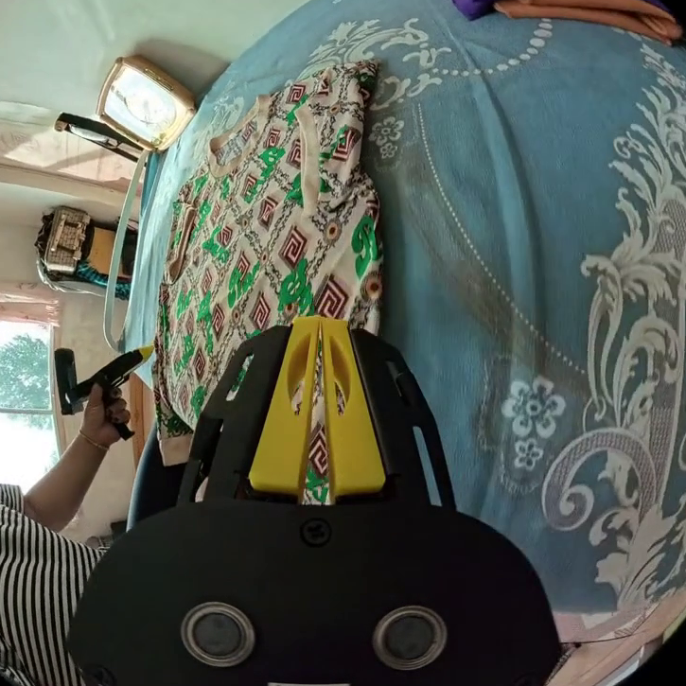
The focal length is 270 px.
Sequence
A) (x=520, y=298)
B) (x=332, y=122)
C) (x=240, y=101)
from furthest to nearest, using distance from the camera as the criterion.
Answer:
1. (x=240, y=101)
2. (x=332, y=122)
3. (x=520, y=298)

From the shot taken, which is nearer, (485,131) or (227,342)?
(485,131)

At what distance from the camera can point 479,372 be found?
0.159 meters

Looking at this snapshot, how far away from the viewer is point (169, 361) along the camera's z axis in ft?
1.525

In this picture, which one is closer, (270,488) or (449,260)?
(270,488)

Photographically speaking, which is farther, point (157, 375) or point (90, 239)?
point (90, 239)

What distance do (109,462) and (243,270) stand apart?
346.7cm

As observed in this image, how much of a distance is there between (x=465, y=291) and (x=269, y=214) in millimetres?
245

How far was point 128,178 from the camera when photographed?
114.5cm

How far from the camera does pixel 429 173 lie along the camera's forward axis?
18.0 centimetres

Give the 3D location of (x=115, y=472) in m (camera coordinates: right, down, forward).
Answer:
(-2.639, 1.617, 2.194)

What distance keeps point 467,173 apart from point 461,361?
0.448ft

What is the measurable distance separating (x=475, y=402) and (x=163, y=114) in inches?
44.68

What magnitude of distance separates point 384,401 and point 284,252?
23.8cm

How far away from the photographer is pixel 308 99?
0.789 feet

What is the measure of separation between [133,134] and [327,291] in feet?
3.743

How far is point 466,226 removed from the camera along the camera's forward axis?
0.541ft

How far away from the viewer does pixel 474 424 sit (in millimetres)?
157

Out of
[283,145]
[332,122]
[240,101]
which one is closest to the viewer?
[332,122]

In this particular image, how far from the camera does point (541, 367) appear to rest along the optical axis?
136mm

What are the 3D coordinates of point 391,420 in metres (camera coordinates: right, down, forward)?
(0.015, 0.023, 0.077)

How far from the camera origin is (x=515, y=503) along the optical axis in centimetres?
13.2

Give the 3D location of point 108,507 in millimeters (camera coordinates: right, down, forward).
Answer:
(-2752, 2086, 2024)
